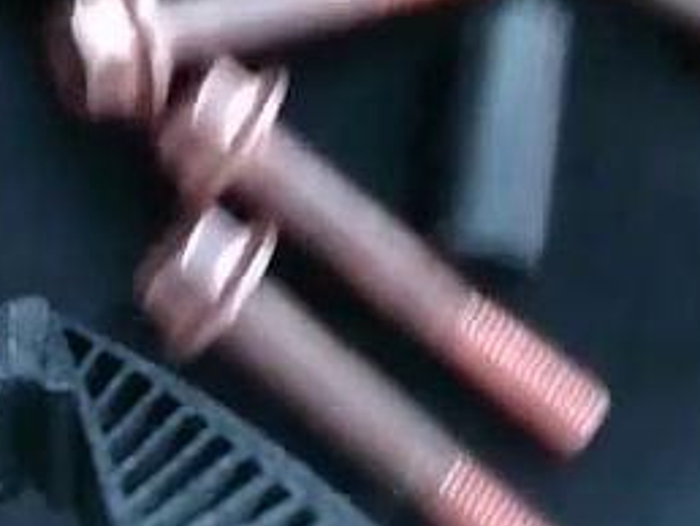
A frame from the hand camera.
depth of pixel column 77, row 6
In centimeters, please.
14.3

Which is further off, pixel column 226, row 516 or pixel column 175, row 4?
pixel column 175, row 4

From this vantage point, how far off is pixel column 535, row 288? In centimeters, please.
16.8

